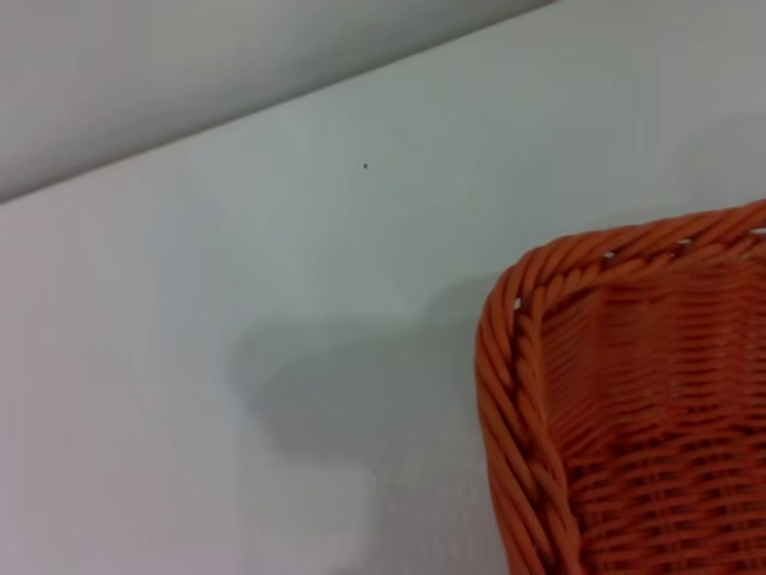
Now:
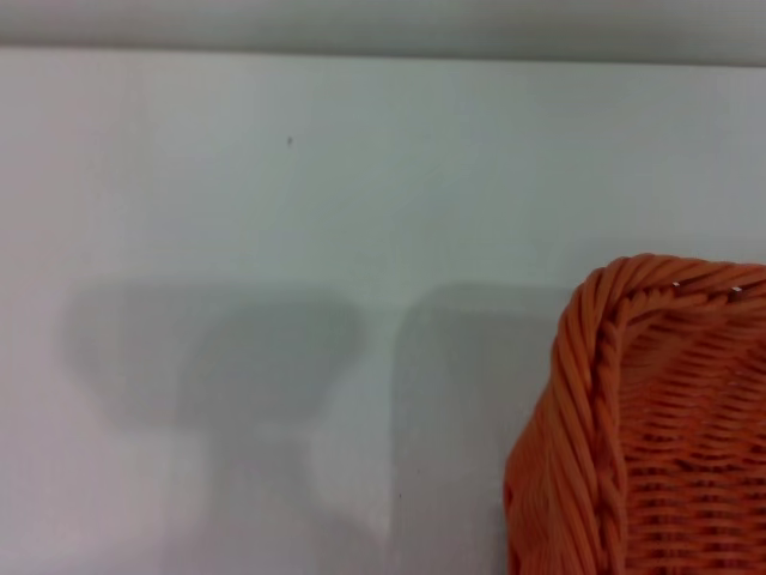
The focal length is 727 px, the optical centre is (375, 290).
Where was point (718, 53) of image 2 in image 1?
out of view
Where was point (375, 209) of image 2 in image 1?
[500, 232]
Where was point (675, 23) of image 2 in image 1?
out of view
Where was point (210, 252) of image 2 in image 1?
[358, 331]
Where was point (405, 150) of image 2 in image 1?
[509, 161]
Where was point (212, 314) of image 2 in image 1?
[381, 392]
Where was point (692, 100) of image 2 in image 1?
out of view
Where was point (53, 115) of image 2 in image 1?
[178, 251]
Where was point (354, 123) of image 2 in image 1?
[451, 153]
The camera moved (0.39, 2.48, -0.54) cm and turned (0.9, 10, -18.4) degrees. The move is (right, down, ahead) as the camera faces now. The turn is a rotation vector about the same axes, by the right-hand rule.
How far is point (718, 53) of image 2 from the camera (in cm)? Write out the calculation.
In image 1: out of view, so can't triangulate
Estimated depth ≈ 40.7 cm
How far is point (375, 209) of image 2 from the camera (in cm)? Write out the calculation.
In image 1: (500, 232)
Lens distortion: small
Corrected for the turn = (500, 232) rotated by (-0.9, -10, 18.4) degrees = (384, 266)
Parallax in y = 266 − 209 = 57 px
Pixels from centre = 266 − 290 = -24 px
Depth = (focal length × move down − pixels from centre × move ahead) / parallax = (727 × 2.48 − (-24) × (-0.54)) / 57 = (1802.96 − 12.96) / 57 = 1790 / 57 = 31.4 cm
